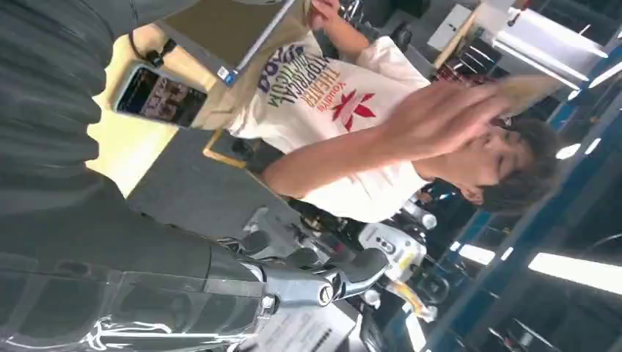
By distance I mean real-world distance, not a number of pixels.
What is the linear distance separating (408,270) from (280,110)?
144.2 cm

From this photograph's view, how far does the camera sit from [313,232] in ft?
7.25

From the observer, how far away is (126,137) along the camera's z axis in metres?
0.50

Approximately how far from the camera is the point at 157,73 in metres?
0.46

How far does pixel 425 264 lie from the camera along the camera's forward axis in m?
2.01

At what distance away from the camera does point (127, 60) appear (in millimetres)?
416

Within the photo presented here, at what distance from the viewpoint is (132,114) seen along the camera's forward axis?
46.8cm

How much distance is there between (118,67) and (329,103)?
1.713 feet

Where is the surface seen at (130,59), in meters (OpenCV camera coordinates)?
(-0.241, -0.159, 0.417)

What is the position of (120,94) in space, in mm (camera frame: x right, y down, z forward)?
(-263, -115, 433)

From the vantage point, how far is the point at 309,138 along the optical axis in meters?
0.85

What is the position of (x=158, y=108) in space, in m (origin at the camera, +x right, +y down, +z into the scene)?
(-0.244, -0.111, 0.502)

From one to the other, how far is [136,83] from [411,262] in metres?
1.82

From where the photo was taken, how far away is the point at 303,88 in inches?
33.97

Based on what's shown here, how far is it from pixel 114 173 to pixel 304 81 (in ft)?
1.73

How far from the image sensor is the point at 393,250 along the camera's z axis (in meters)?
1.93
